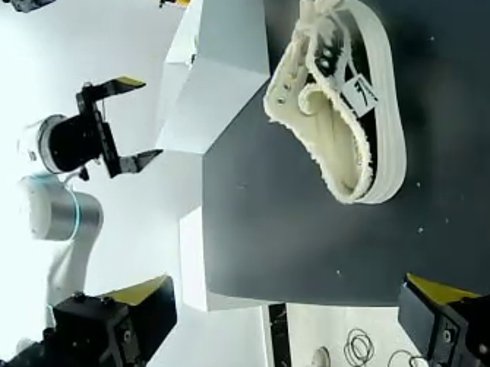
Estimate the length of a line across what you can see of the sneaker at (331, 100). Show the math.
Actual size ≈ 13.7 cm
Endpoints: (265, 111), (395, 91)
Apparent size = sqrt((395 - 265)^2 + (111 - 91)^2) = 132 px
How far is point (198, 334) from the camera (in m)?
1.470
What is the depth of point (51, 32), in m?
1.342
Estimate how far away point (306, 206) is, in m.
0.411
